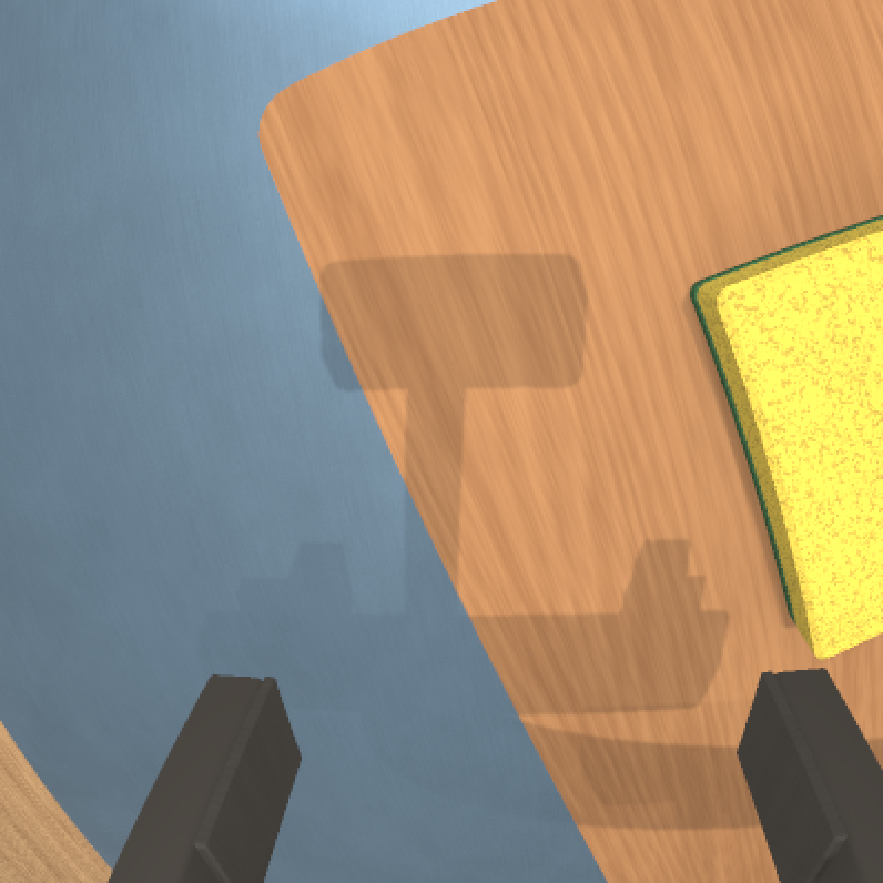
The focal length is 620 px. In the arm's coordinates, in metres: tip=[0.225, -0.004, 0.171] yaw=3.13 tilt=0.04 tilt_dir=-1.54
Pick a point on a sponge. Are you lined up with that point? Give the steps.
Sponge: at (866, 418)
Going straight down, the gripper lands at: (517, 533)
Offset right in the picture ≈ 0.085 m
Offset up in the picture ≈ 0.043 m
Picture right, in the arm's axes = (cos(yaw), sin(yaw)) = (cos(3.13), sin(3.13)) = (-1.000, 0.012)
Picture up, in the arm's axes = (-sin(yaw), cos(yaw)) = (-0.012, -1.000)
Move = offset right × picture right + offset up × picture up = 0.085 × (-1.000, 0.012) + 0.043 × (-0.012, -1.000) = (-0.086, -0.042) m
Target = tip + move = (0.225, -0.004) + (-0.086, -0.042) = (0.139, -0.046) m
Distance to move = √((-0.086)² + (-0.042)²) = 0.096 m
Lined up (within 0.02 m)? 0.096 ≥ 0.02, so no
